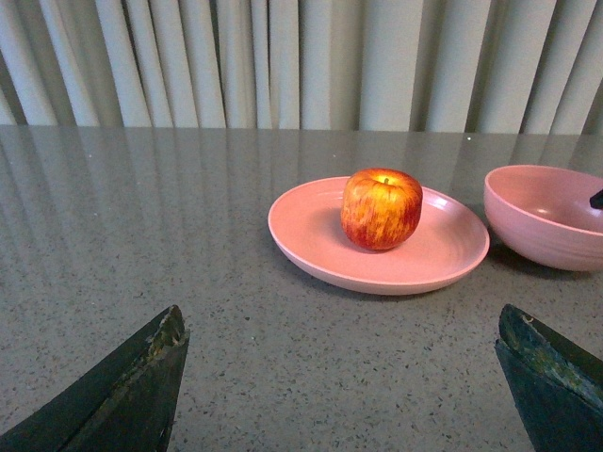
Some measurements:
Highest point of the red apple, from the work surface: 6.9 centimetres
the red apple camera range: 29.8 centimetres
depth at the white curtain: 64.7 centimetres
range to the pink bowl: 38.0 centimetres
